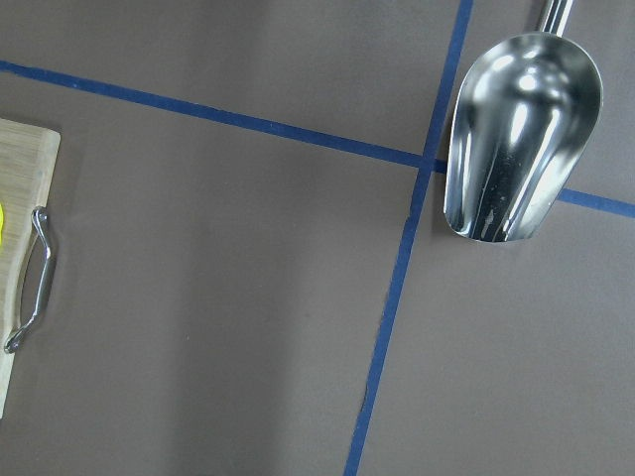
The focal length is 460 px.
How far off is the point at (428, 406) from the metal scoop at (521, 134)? Approximately 0.217 meters.
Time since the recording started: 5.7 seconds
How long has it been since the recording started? It has been 5.7 seconds since the recording started.
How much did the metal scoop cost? The photo can't tell us the scoop's price.
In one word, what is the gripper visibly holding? Nothing
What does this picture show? A shiny metal scoop lies on a grey surface marked with crossing blue lines, with part of a light wooden object with a metal handle at the left edge.
